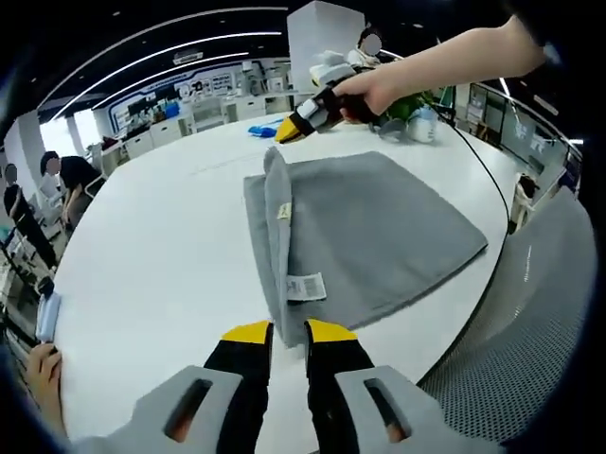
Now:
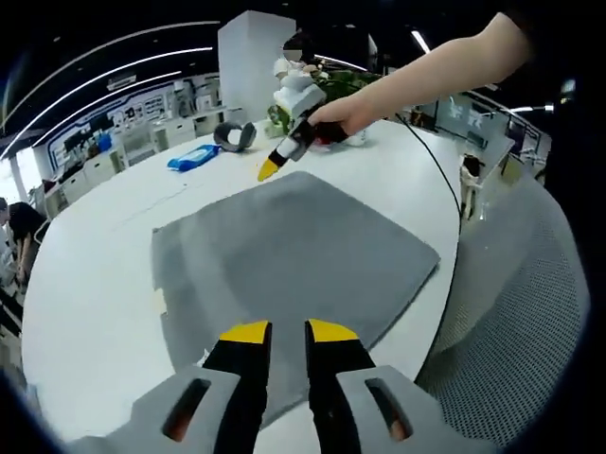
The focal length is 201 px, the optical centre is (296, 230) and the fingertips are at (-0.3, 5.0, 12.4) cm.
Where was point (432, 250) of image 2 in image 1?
[481, 234]
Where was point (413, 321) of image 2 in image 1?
[451, 294]
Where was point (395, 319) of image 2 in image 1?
[431, 287]
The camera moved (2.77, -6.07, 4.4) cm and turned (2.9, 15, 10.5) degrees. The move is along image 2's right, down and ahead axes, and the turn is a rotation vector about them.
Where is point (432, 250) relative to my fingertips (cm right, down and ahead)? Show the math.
In image 1: (481, 234)
Lens distortion: too large to triangulate
Depth by eye ≈ 26.4 cm
Right of the camera ≈ 21.5 cm
Down from the camera ≈ 3.1 cm
Offset = (right, down, depth) - fingertips = (21.5, 3.1, 26.4) - (-0.3, 5.0, 12.4) = (21.8, -1.9, 14.0) cm
Would the fingertips close on that exact spot? no
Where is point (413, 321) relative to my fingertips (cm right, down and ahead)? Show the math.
In image 1: (451, 294)
Lens distortion: too large to triangulate
Depth by eye ≈ 18.8 cm
Right of the camera ≈ 13.7 cm
Down from the camera ≈ 10.6 cm
Offset = (right, down, depth) - fingertips = (13.7, 10.6, 18.8) - (-0.3, 5.0, 12.4) = (14.0, 5.6, 6.4) cm
Would the fingertips close on that exact spot? no
